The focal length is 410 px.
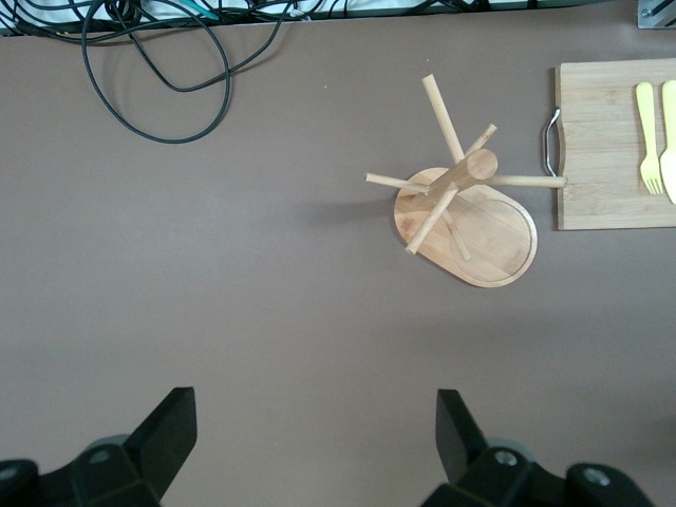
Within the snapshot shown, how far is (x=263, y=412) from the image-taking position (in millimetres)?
622

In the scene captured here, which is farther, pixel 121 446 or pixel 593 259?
pixel 593 259

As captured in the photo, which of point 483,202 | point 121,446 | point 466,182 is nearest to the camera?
point 121,446

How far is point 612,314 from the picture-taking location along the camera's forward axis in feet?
1.987

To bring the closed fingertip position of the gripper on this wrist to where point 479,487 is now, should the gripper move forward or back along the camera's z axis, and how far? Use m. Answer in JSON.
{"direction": "back", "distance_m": 0.074}

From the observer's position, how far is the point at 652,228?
23.61 inches

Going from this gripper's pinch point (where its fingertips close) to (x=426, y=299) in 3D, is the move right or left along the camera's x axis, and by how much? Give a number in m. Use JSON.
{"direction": "right", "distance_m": 0.137}

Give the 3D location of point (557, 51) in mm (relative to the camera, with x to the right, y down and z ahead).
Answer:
(317, -304, 597)

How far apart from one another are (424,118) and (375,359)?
366mm

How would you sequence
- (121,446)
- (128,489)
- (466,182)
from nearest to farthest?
(128,489) < (121,446) < (466,182)

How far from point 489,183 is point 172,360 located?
0.517 m

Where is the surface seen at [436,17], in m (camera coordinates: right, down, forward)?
(0.141, -0.355, 0.600)

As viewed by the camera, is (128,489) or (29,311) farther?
(29,311)

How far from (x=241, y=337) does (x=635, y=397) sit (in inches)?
23.58

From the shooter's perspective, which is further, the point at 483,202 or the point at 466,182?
the point at 483,202

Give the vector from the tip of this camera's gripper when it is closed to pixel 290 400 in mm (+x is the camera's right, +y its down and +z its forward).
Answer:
(-66, 155, 456)

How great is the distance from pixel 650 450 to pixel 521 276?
12.92 inches

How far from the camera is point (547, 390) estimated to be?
0.611m

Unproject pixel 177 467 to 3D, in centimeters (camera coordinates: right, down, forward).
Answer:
(-5.5, 7.0, 13.6)

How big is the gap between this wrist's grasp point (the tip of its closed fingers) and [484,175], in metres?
0.233

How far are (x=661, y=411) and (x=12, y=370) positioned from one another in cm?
99.1

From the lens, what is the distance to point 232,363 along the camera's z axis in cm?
62.1

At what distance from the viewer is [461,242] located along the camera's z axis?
18.81 inches

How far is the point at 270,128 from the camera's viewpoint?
24.02 inches

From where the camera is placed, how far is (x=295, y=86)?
60.8cm

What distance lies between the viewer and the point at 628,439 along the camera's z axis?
61.0cm

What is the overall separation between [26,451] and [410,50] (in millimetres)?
848
